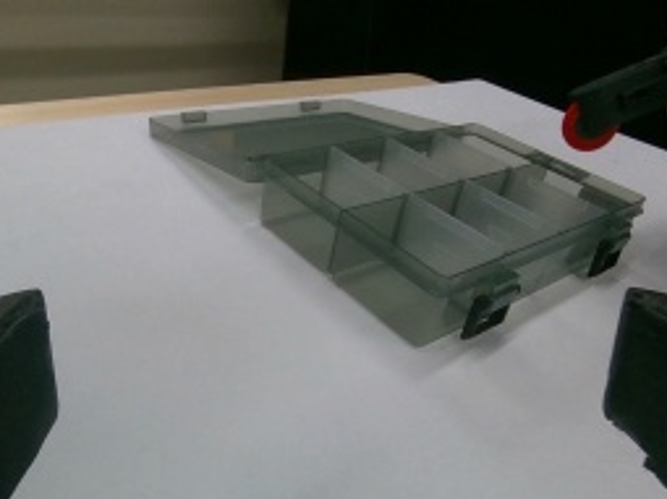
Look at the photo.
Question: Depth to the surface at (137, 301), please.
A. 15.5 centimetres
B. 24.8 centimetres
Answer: B

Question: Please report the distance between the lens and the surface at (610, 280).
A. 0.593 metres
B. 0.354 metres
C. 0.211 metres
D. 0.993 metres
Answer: B

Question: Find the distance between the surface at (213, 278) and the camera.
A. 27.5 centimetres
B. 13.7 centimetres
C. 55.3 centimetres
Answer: A

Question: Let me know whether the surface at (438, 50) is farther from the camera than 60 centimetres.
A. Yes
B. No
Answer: A

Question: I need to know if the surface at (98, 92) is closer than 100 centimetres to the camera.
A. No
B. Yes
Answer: A

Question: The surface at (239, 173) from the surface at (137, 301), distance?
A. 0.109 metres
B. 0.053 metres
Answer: A

